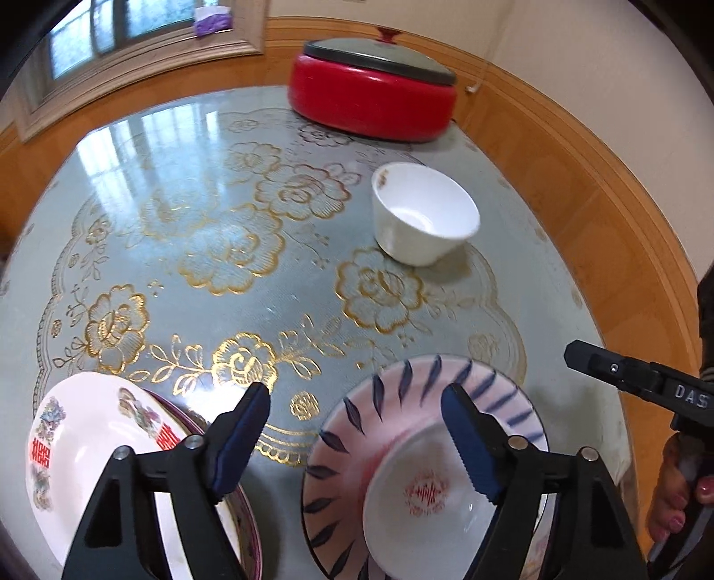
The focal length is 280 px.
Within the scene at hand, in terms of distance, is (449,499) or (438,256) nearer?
(449,499)

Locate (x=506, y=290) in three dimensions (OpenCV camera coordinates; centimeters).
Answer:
(18.9, -2.5, 30.5)

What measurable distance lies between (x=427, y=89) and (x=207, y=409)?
50.2 cm

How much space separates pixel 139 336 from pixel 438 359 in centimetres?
24.4

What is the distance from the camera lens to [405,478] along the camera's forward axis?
170 millimetres

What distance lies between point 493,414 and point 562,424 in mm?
149

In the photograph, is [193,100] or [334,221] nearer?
[334,221]

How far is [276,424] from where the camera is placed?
0.604 feet

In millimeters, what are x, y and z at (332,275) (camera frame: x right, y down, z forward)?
(-21, -32, 257)

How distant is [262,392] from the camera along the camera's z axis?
0.322ft

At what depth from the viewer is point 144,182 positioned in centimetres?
27.0

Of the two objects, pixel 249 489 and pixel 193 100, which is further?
pixel 193 100

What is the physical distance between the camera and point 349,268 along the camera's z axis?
10.45 inches

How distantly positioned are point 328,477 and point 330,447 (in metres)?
0.021

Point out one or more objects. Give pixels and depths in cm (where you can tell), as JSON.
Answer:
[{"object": "grey lid", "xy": [375, 54]}, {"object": "red-sided bowl", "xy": [424, 504], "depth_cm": 16.5}]

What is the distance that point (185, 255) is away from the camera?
233mm

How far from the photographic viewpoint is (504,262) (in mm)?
331

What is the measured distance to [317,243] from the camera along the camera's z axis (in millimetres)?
272
